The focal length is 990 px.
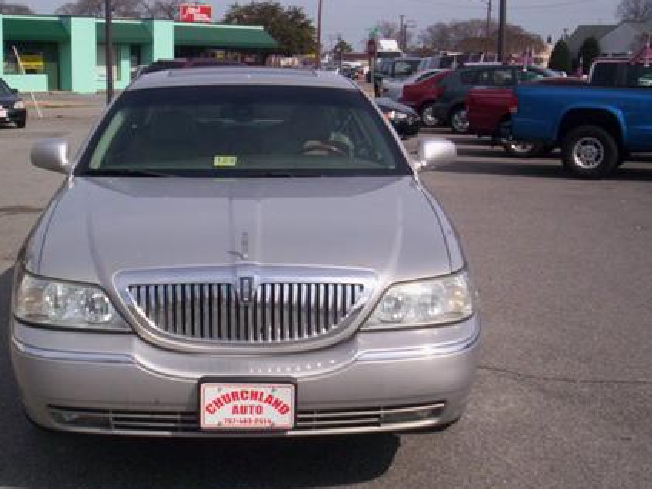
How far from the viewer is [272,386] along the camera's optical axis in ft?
11.8

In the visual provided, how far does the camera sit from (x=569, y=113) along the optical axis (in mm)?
15451

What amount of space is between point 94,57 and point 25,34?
429cm

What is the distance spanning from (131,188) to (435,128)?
72.8ft

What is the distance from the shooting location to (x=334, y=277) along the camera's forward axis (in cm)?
370

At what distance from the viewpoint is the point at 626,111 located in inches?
594

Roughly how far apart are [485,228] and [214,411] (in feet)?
24.7

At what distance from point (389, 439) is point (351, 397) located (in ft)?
3.23

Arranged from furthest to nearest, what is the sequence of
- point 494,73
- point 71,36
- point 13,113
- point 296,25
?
point 296,25 → point 71,36 → point 13,113 → point 494,73

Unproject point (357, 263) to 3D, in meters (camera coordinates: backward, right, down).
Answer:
(-3.79, 0.12, 0.07)

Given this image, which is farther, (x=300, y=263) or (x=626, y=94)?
(x=626, y=94)

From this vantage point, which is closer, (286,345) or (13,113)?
(286,345)

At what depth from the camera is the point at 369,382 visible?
12.0 ft

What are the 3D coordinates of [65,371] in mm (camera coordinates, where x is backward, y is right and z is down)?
(-3608, -970, 472)

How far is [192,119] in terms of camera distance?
5.32m

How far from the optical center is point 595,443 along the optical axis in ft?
15.2

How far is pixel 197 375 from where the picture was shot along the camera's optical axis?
11.7ft

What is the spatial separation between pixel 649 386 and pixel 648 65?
12.0 meters

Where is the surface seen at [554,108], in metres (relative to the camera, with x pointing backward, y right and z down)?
(-15.45, 3.50, -2.08)

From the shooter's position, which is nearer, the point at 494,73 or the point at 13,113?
the point at 494,73

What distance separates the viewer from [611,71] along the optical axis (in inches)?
659

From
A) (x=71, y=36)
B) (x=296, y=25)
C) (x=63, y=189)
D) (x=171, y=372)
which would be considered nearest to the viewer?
(x=171, y=372)

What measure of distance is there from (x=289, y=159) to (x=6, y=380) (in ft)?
6.50
